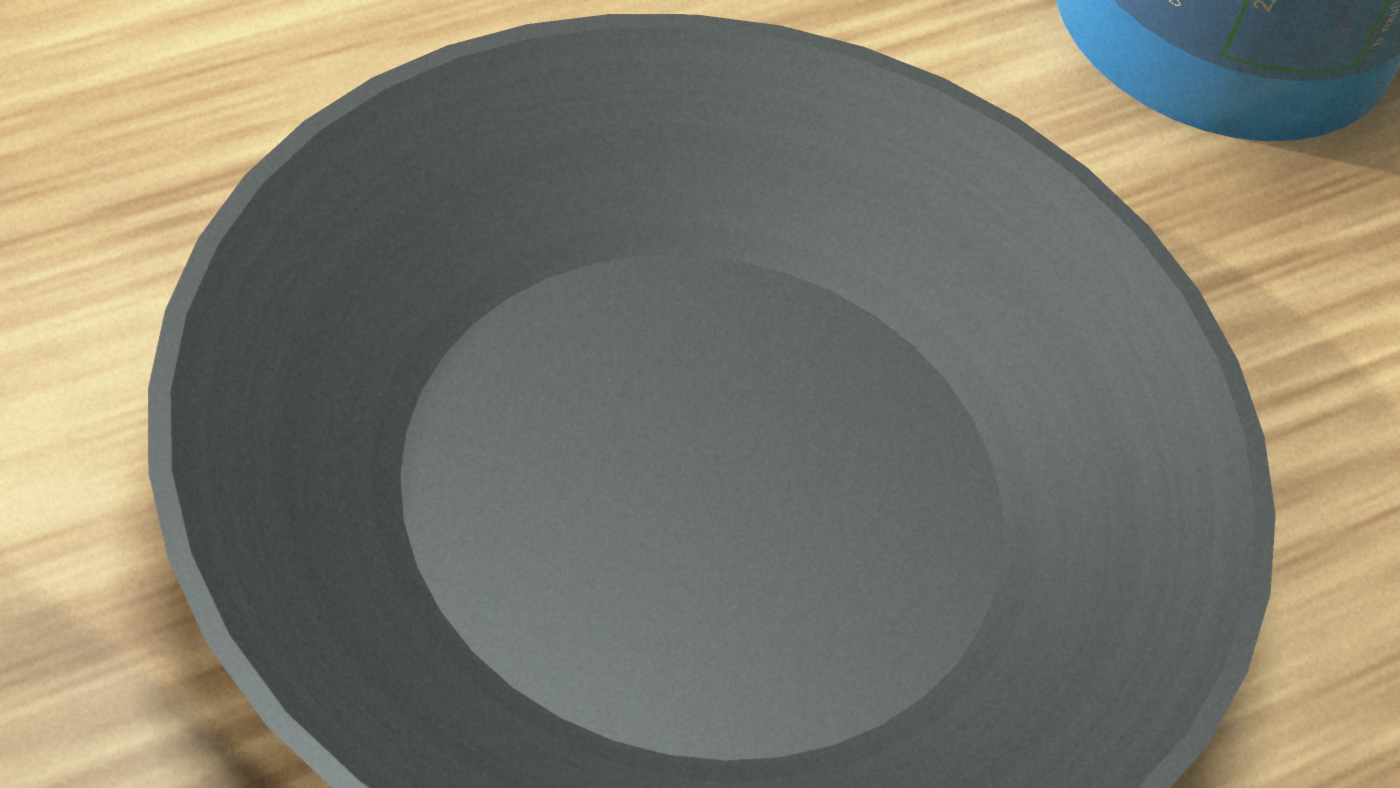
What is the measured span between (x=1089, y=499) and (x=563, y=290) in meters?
0.085

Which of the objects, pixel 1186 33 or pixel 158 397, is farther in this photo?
pixel 1186 33

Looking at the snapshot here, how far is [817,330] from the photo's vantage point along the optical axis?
0.363 m

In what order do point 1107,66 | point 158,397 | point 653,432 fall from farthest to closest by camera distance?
point 1107,66, point 653,432, point 158,397

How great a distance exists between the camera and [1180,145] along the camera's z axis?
15.94 inches

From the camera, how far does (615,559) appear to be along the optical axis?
1.091 feet

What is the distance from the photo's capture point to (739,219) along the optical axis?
1.215 feet

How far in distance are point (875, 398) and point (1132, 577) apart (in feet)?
0.161

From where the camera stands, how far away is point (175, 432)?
1.026 ft

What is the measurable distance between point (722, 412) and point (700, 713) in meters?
0.051

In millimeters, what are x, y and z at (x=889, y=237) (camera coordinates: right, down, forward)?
(30, -25, 369)

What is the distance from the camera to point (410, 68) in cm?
35.8

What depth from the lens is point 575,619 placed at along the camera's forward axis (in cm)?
32.6

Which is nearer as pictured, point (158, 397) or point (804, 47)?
point (158, 397)

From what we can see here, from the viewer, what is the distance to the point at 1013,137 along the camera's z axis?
369 millimetres

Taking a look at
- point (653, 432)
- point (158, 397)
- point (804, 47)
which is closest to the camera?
point (158, 397)

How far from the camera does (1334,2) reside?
0.382 meters

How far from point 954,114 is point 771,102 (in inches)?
1.14

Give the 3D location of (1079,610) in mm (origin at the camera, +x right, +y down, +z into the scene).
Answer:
(53, 30, 332)

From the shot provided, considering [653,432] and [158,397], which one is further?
[653,432]

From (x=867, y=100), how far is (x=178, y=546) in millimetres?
134

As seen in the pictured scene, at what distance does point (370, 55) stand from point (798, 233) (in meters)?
0.079

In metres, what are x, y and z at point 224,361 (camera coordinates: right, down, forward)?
(-0.066, -0.004, 0.325)
